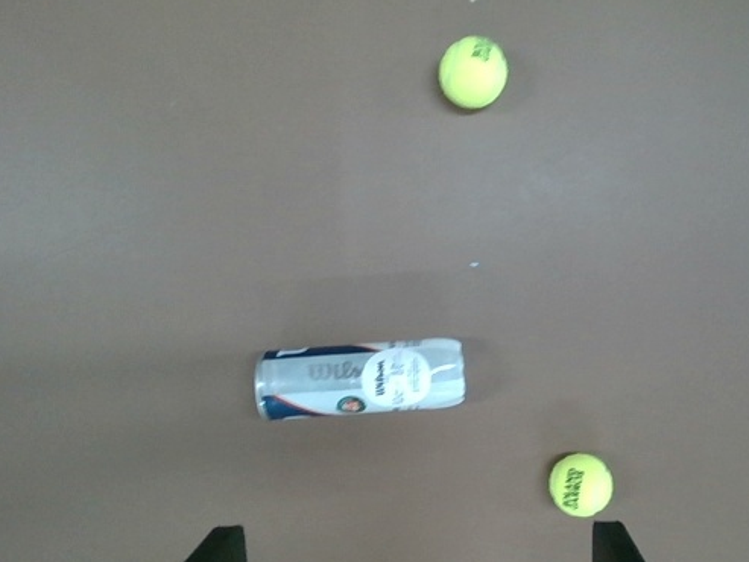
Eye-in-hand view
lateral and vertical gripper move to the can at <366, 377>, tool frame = Left 7.9 centimetres / down 5.1 centimetres
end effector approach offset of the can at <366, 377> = 43.6 centimetres
